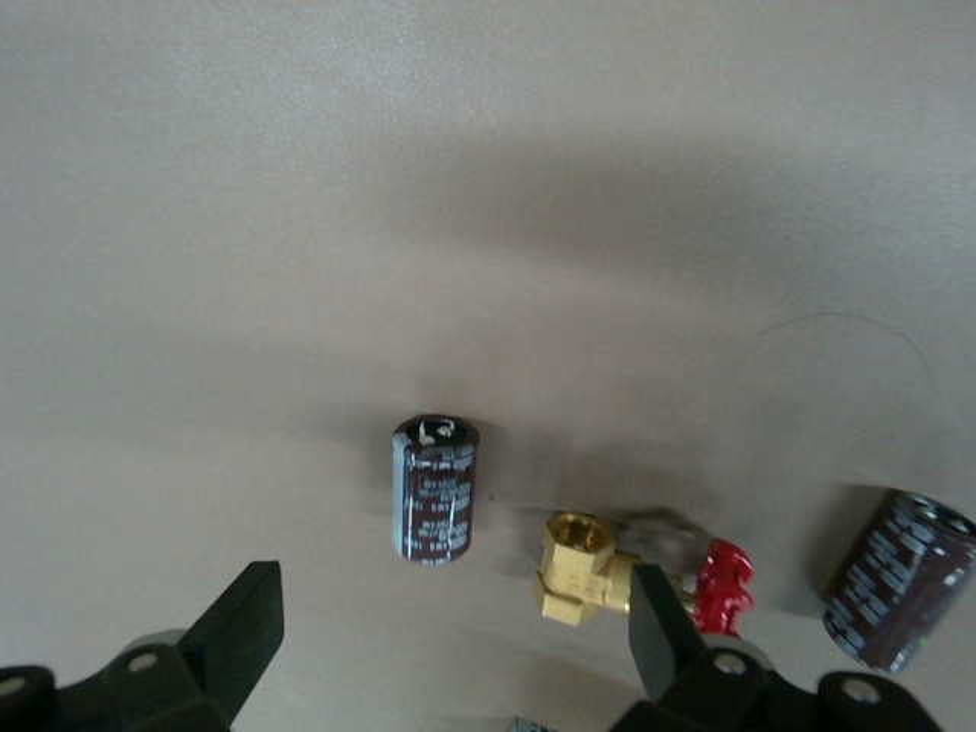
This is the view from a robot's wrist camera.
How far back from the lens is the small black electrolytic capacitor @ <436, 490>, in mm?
200mm
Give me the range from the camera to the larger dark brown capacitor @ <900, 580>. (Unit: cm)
21.0cm
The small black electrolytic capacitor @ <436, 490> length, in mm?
53mm
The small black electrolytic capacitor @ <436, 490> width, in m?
0.028m
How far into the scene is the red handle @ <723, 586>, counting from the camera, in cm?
19.8cm
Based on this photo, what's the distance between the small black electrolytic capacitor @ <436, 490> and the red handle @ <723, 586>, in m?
0.102m
